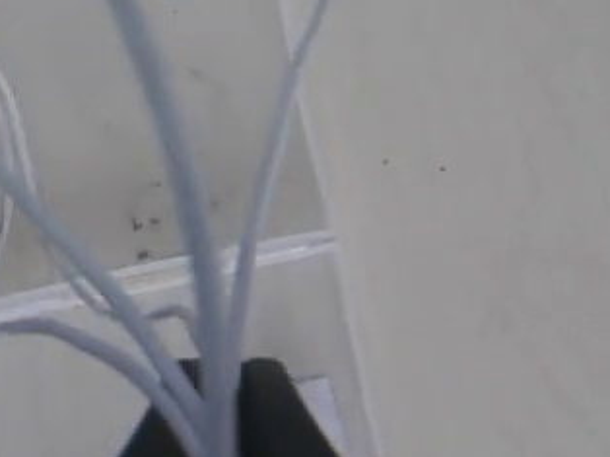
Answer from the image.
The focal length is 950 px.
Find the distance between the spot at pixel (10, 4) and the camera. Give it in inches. 10.7 inches
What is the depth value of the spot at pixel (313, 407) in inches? 10.9 inches
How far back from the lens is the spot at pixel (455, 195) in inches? 11.1 inches
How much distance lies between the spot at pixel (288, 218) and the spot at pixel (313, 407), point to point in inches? 2.1 inches
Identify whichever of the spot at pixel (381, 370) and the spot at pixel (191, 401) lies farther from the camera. The spot at pixel (381, 370)
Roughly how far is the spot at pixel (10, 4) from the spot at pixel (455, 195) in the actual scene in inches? 5.5 inches
